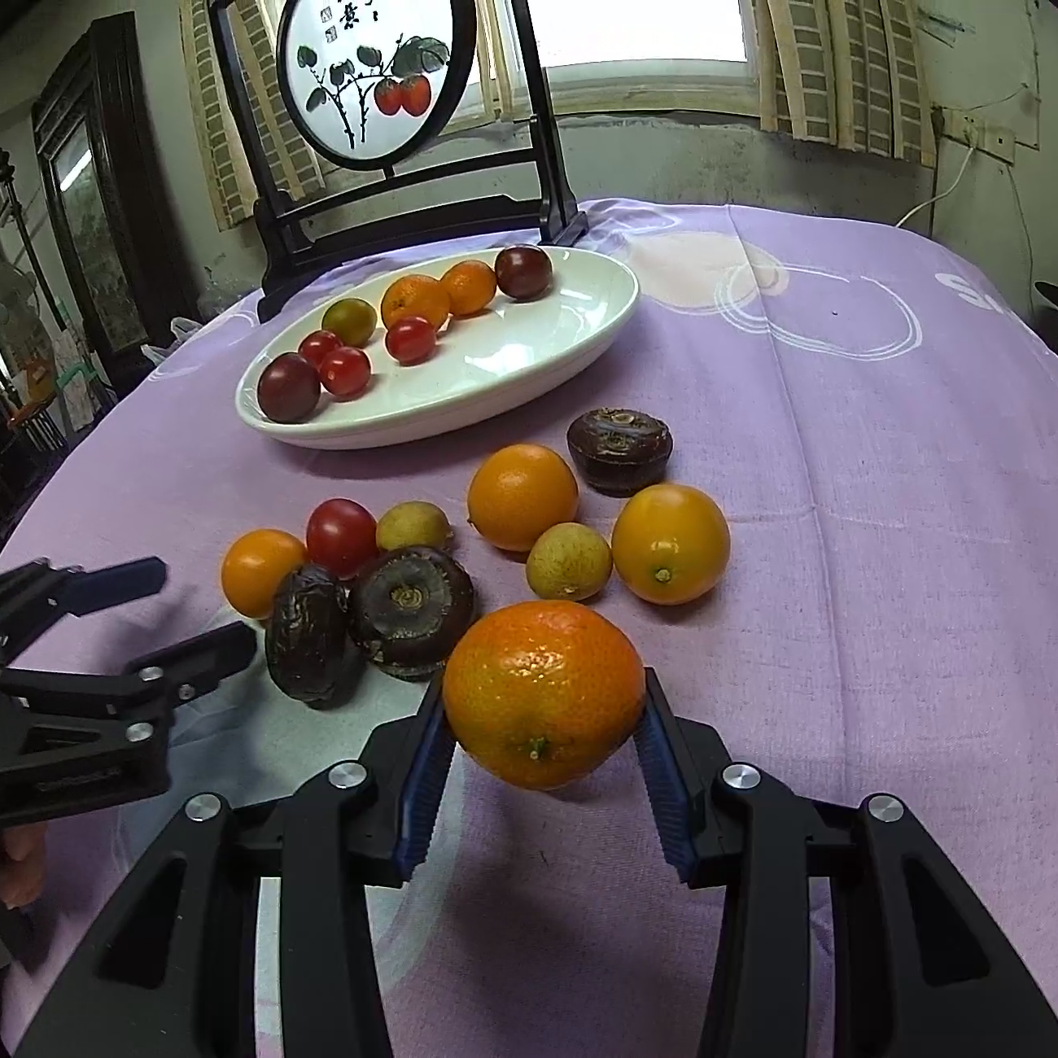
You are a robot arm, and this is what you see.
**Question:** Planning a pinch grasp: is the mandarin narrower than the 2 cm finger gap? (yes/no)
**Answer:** no

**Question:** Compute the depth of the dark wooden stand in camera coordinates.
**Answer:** 43.5 cm

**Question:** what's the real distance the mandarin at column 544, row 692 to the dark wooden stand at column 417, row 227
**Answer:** 52.3 cm

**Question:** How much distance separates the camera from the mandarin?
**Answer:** 9.2 cm

